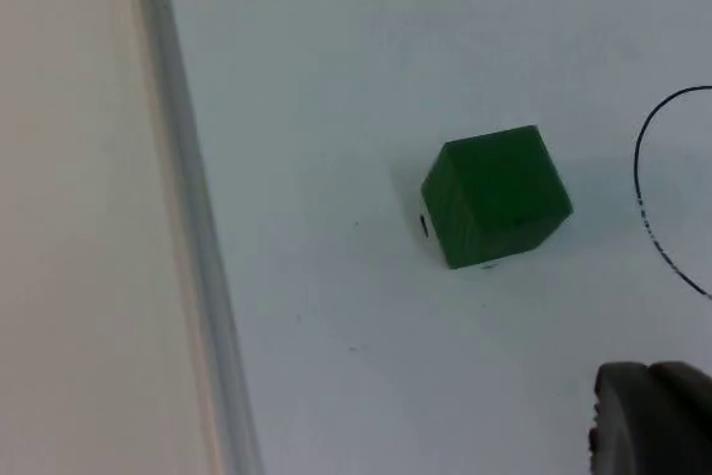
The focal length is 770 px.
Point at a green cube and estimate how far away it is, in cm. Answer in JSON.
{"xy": [492, 198], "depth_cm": 35.6}
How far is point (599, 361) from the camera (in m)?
0.39
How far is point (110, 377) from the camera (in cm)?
34.5
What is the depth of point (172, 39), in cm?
43.9
